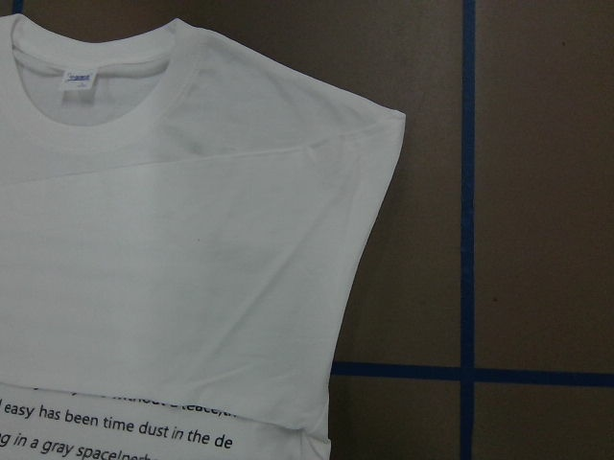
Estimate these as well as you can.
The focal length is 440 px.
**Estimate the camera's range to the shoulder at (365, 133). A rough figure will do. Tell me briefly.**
360mm from the camera.

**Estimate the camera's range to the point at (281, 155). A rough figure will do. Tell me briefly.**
363mm from the camera.

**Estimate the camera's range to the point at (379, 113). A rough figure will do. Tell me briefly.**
362mm from the camera.

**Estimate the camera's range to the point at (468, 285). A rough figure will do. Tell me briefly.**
341mm from the camera.

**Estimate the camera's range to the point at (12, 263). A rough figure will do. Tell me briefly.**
370mm from the camera.

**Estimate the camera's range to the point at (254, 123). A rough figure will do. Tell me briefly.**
368mm from the camera.

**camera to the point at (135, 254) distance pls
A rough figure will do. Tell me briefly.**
About 363mm from the camera.

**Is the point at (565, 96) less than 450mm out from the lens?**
yes

